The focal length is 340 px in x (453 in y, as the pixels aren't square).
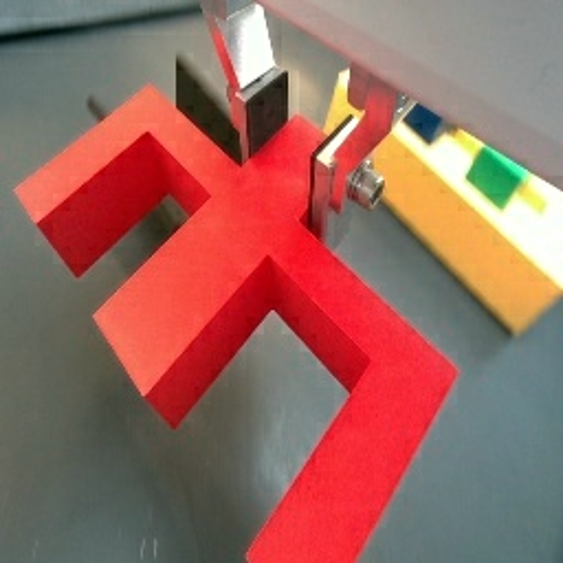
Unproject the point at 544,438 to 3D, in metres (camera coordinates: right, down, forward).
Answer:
(0.198, 0.087, 0.250)

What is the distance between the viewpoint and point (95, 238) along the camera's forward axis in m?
0.16

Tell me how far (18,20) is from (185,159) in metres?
0.32

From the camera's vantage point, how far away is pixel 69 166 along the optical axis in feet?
0.49

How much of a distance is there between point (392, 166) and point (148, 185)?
23.3 centimetres

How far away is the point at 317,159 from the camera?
0.12m

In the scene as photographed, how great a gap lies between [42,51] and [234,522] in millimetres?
377

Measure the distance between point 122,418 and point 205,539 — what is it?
0.07 m

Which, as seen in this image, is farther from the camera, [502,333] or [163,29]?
[163,29]

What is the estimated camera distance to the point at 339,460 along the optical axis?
96 millimetres

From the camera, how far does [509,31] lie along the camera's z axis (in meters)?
0.05

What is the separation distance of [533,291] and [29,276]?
0.37m

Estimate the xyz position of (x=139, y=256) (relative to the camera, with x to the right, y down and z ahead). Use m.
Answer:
(-0.099, -0.014, 0.251)

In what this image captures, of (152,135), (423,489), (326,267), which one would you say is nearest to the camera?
(326,267)

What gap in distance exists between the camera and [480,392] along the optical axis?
0.846 feet

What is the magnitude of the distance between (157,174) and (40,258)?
0.12 m

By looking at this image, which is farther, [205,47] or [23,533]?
[205,47]

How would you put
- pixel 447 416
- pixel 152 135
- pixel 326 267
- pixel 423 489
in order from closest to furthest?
pixel 326 267, pixel 152 135, pixel 423 489, pixel 447 416

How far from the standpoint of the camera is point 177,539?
0.17 m

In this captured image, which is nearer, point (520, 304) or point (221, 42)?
point (221, 42)

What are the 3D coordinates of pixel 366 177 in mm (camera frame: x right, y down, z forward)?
(32, -27, 120)

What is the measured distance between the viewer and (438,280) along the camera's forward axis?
12.04 inches

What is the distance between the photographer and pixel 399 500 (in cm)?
20.7
